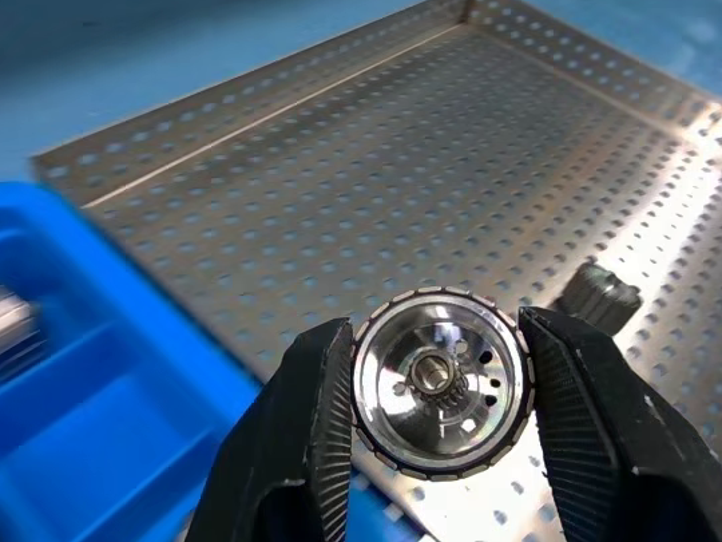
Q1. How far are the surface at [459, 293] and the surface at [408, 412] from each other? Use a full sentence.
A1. The vector from the surface at [459, 293] to the surface at [408, 412] has a length of 0.026 meters.

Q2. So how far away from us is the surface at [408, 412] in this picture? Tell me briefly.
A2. The surface at [408, 412] is at a depth of 0.105 meters.

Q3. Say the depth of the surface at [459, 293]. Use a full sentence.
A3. The surface at [459, 293] has a depth from the camera of 0.109 meters.

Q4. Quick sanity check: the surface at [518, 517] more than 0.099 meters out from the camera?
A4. Yes

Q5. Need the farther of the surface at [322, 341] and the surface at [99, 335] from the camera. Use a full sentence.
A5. Comparing how far the surface at [322, 341] and the surface at [99, 335] are from the camera, the farther is the surface at [99, 335].

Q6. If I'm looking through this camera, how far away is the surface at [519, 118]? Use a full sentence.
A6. The surface at [519, 118] lies at roughly 0.381 meters from the camera.

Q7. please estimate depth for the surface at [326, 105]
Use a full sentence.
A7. The photo places the surface at [326, 105] at a depth of 0.358 meters.

